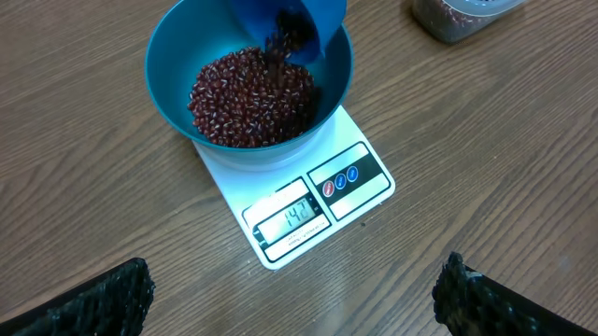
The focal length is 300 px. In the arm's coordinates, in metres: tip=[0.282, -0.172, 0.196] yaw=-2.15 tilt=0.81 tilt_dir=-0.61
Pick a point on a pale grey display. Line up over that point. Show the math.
Pale grey display: at (290, 219)
Spot straight below the gripper: (291, 280)
Gap right in the image ≈ -0.002 m
Gap up in the image ≈ 0.054 m
Image right, in the arm's axes = (cos(yaw), sin(yaw)) = (cos(-2.15), sin(-2.15)) = (-0.547, -0.837)
Image up, in the arm's axes = (-sin(yaw), cos(yaw)) = (0.837, -0.547)
Move = gap right * image right + gap up * image up = -0.002 * (-0.547, -0.837) + 0.054 * (0.837, -0.547) = (0.046, -0.028) m
Target = tip + move = (0.282, -0.172) + (0.046, -0.028) = (0.328, -0.200) m
Length of the move = sqrt(0.046^2 + (-0.028)^2) = 0.054 m
Already lined up (within 0.02 m)? 0.054 >= 0.02, so no
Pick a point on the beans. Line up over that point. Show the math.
Beans: at (250, 97)
Spot straight below the gripper: (291, 280)
Gap right in the image ≈ -0.041 m
Gap up in the image ≈ 0.157 m
Image right, in the arm's axes = (cos(yaw), sin(yaw)) = (cos(-2.15), sin(-2.15)) = (-0.547, -0.837)
Image up, in the arm's axes = (-sin(yaw), cos(yaw)) = (0.837, -0.547)
Move = gap right * image right + gap up * image up = -0.041 * (-0.547, -0.837) + 0.157 * (0.837, -0.547) = (0.154, -0.052) m
Target = tip + move = (0.282, -0.172) + (0.154, -0.052) = (0.436, -0.224) m
Length of the move = sqrt(0.154^2 + (-0.052)^2) = 0.163 m
Already lined up (within 0.02 m)? 0.163 >= 0.02, so no
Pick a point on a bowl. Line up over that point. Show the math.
Bowl: at (169, 85)
Spot straight below the gripper: (291, 280)
Gap right in the image ≈ -0.110 m
Gap up in the image ≈ 0.159 m
Image right, in the arm's axes = (cos(yaw), sin(yaw)) = (cos(-2.15), sin(-2.15)) = (-0.547, -0.837)
Image up, in the arm's axes = (-sin(yaw), cos(yaw)) = (0.837, -0.547)
Move = gap right * image right + gap up * image up = -0.110 * (-0.547, -0.837) + 0.159 * (0.837, -0.547) = (0.193, 0.005) m
Target = tip + move = (0.282, -0.172) + (0.193, 0.005) = (0.475, -0.167) m
Length of the move = sqrt(0.193^2 + 0.005^2) = 0.193 m
Already lined up (within 0.02 m)? 0.193 >= 0.02, so no
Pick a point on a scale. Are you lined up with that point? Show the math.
Scale: at (225, 173)
Spot straight below the gripper: (291, 280)
Gap right in the image ≈ -0.067 m
Gap up in the image ≈ 0.098 m
Image right, in the arm's axes = (cos(yaw), sin(yaw)) = (cos(-2.15), sin(-2.15)) = (-0.547, -0.837)
Image up, in the arm's axes = (-sin(yaw), cos(yaw)) = (0.837, -0.547)
Move = gap right * image right + gap up * image up = -0.067 * (-0.547, -0.837) + 0.098 * (0.837, -0.547) = (0.119, 0.002) m
Target = tip + move = (0.282, -0.172) + (0.119, 0.002) = (0.401, -0.170) m
Length of the move = sqrt(0.119^2 + 0.002^2) = 0.119 m
Lined up (within 0.02 m)? 0.119 >= 0.02, so no
